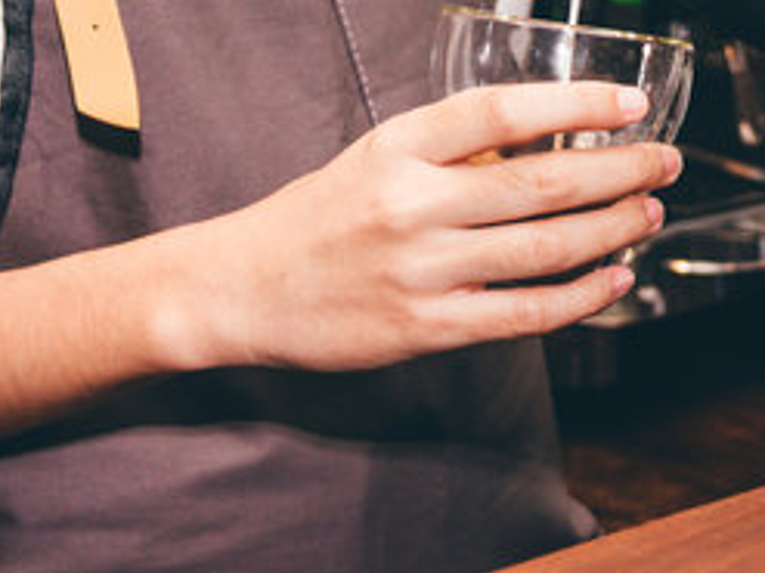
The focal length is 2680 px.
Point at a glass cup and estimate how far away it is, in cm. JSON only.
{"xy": [565, 60], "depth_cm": 84.5}
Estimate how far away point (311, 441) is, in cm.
101.9
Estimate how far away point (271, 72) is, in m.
1.00
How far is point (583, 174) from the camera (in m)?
0.81
